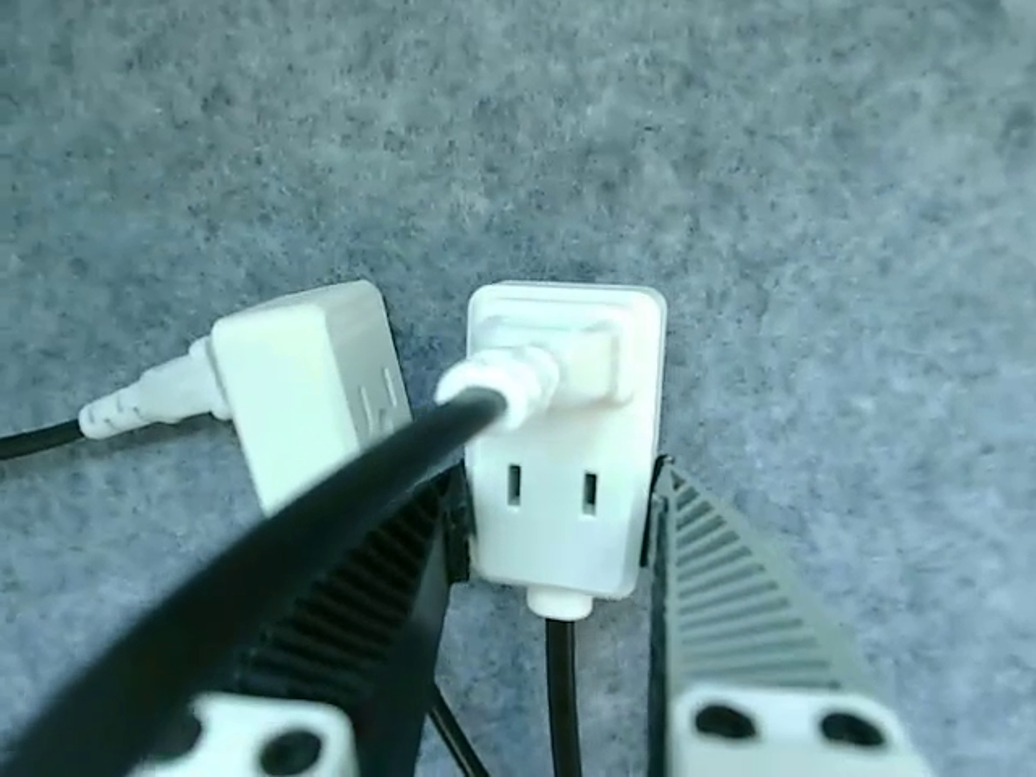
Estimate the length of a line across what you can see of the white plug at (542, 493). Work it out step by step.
Real span: about 5.7 cm
Edge pixels: (535, 611), (556, 283)
Apparent span = sqrt((556 - 535)^2 + (611 - 283)^2) = 329 px
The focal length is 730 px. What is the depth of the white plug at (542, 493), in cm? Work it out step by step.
Distance from the camera = focal length * real span / apparent span = 730 * 5.7 / 329 = 12.6 cm
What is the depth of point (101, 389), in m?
0.155
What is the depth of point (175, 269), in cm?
14.6
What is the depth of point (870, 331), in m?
0.126
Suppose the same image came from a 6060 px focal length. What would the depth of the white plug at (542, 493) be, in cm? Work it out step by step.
Distance from the camera = focal length * real span / apparent span = 6060 * 5.7 / 329 = 105.0 cm
